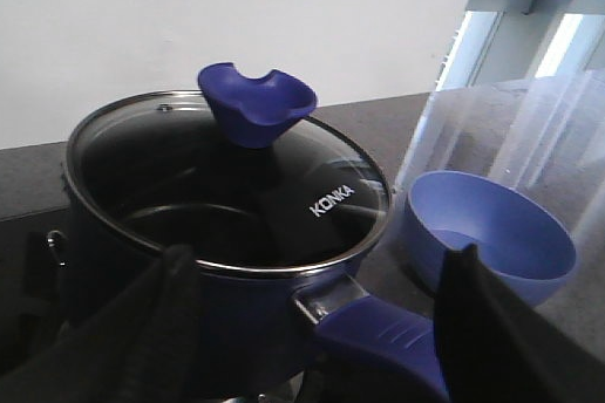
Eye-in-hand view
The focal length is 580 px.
Determine whether the gripper lies to the right or left of the pot seen at column 154, row 182 in image coordinates.
right
gripper left or right of the purple lid knob?
right
Which is it in the photo: is the pot seen at column 154, row 182 up or down from the purple lid knob?
down
